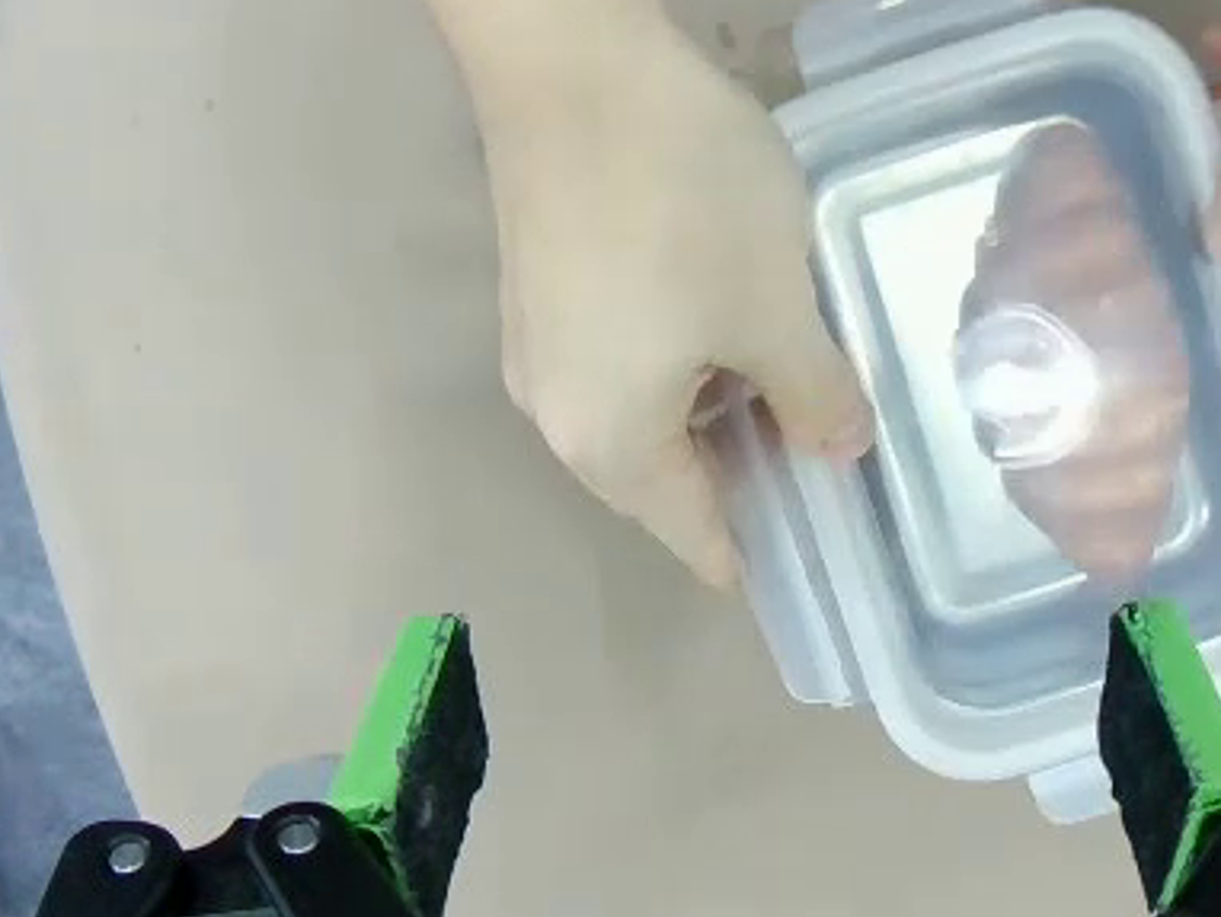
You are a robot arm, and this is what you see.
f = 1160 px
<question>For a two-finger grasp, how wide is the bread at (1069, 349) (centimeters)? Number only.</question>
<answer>6.8</answer>
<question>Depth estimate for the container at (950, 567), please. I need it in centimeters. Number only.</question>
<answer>37.5</answer>
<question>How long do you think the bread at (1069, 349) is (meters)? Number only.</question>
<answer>0.139</answer>
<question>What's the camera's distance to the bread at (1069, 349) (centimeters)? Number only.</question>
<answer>33.2</answer>
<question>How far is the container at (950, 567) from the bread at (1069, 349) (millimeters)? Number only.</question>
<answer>89</answer>
